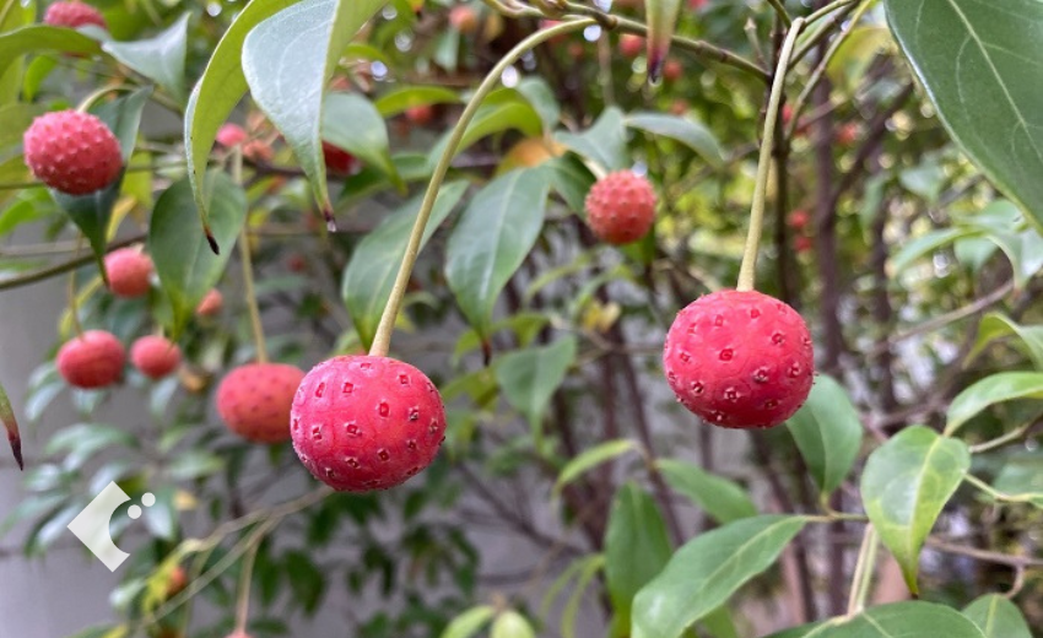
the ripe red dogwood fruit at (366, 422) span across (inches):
1.0
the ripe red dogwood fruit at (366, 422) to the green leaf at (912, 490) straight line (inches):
4.0
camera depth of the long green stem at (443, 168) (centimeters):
18.9
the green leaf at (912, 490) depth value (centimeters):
21.0
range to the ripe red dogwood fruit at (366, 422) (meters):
0.179
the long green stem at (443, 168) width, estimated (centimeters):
0.2
